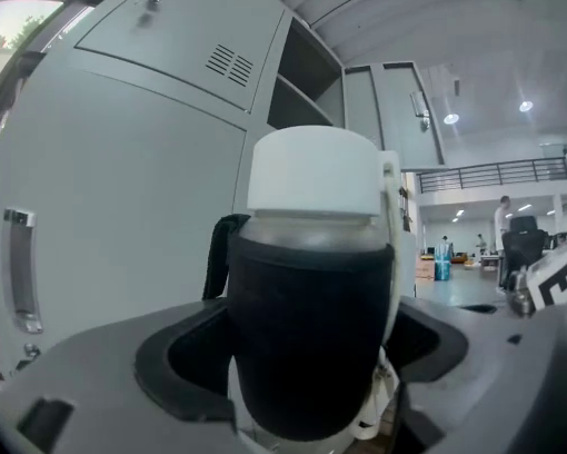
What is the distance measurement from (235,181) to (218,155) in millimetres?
38

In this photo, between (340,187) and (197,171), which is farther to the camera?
(197,171)

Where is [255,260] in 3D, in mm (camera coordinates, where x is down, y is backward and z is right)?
(16, -81, -14)

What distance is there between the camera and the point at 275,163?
0.088 m

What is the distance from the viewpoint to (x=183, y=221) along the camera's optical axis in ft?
0.542

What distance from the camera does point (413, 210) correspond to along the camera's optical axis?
13.241 ft

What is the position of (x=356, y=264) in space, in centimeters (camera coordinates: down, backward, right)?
(1.8, -7.3, 3.4)

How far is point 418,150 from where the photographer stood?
0.307 metres

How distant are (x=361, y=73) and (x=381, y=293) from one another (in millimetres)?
660

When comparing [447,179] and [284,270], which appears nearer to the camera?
[284,270]

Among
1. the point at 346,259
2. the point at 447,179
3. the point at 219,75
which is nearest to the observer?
the point at 346,259

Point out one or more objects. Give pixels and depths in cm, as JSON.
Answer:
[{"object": "cup", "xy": [309, 295], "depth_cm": 7.3}]

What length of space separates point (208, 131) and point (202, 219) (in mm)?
104

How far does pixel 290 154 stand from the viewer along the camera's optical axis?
0.083 metres

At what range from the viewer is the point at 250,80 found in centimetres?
20.7

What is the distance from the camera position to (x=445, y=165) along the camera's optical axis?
27.0cm

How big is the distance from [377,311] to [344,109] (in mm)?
543

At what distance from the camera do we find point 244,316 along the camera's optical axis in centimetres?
8.8
